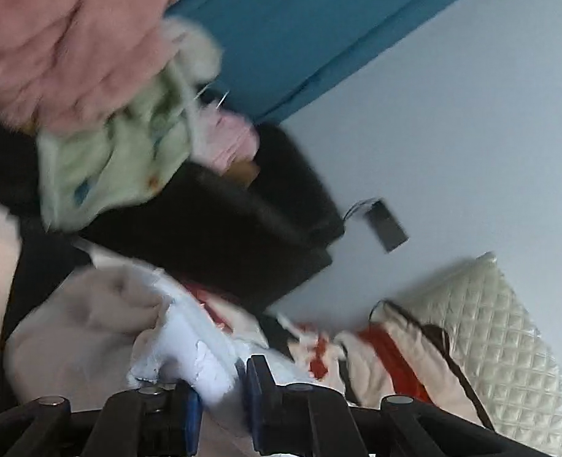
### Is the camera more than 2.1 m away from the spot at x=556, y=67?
No.

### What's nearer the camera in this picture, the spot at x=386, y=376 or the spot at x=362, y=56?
Looking at the spot at x=386, y=376 and the spot at x=362, y=56, what sits nearer the lens is the spot at x=386, y=376.

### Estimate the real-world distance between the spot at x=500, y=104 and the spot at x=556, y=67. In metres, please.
The direct distance between the spot at x=500, y=104 and the spot at x=556, y=67 works out to 0.28 m.

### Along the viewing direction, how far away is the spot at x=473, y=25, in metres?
Relative to the camera, the spot at x=473, y=25 sits at a depth of 1.57 m.

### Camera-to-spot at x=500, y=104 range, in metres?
Measured from the camera, the spot at x=500, y=104 is 1.42 m away.

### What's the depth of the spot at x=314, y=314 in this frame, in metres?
In this image, the depth of the spot at x=314, y=314 is roughly 1.51 m.

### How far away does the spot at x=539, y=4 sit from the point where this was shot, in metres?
The range from the camera to the spot at x=539, y=4 is 1.44 m.

